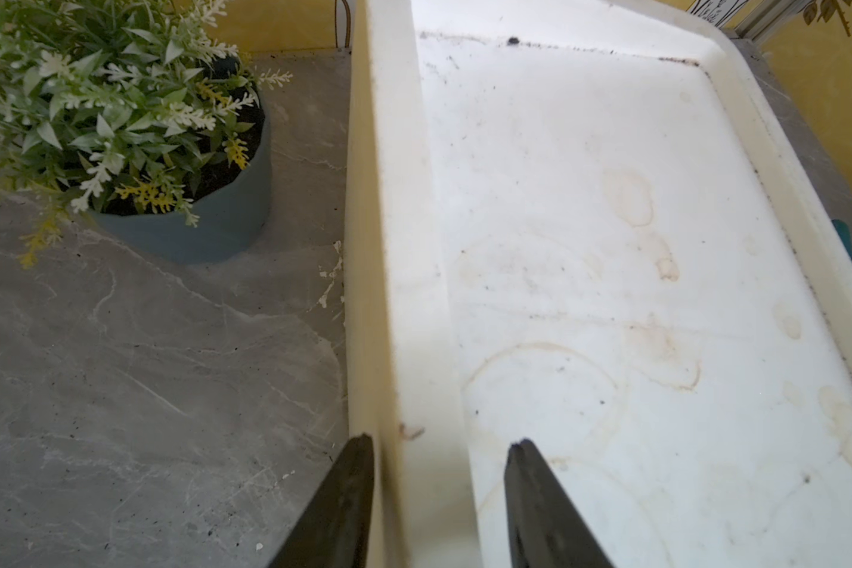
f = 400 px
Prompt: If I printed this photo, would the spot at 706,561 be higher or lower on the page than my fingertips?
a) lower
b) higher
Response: a

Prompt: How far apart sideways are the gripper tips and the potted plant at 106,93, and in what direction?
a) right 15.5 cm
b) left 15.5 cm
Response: b

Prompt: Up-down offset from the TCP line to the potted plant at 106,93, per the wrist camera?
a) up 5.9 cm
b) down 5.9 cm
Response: a

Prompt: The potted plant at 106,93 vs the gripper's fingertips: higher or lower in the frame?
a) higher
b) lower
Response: a

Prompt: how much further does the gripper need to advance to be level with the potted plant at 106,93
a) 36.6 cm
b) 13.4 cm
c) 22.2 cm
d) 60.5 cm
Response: b

